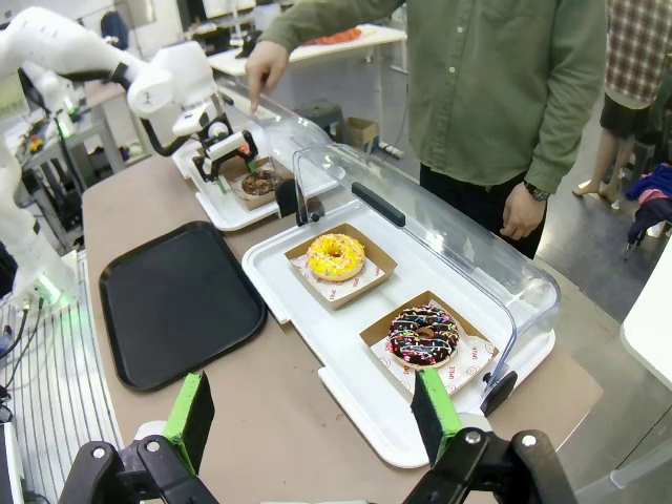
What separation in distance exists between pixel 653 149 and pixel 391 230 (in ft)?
6.561

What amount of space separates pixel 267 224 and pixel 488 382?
51.9 cm

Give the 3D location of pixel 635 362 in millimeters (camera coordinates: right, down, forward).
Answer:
(1206, 416, 1153)

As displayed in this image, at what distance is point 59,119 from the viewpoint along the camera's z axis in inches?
65.33

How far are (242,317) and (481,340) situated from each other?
0.359 m

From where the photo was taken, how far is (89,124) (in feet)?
5.415

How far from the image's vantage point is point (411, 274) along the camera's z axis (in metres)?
0.607

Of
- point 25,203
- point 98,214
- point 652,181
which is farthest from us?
point 25,203

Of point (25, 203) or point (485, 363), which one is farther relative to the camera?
point (25, 203)

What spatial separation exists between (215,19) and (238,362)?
13.365 ft

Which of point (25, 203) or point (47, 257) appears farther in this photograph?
point (25, 203)

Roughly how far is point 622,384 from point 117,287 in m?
1.640

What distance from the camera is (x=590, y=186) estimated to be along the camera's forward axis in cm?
189.1

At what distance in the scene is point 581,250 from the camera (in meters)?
1.668

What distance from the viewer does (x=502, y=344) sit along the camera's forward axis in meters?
0.491

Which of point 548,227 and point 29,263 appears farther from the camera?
point 548,227

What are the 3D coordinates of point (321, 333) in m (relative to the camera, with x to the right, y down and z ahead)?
(-0.021, 0.106, 0.541)

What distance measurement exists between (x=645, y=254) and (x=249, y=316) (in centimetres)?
208.5

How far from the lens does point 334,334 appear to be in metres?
0.539

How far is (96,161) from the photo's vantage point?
2260mm

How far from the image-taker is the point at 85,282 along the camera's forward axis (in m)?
0.840

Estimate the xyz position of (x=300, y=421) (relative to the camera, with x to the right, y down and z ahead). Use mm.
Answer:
(-45, 205, 451)

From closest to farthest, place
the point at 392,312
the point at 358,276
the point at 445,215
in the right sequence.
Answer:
1. the point at 445,215
2. the point at 392,312
3. the point at 358,276
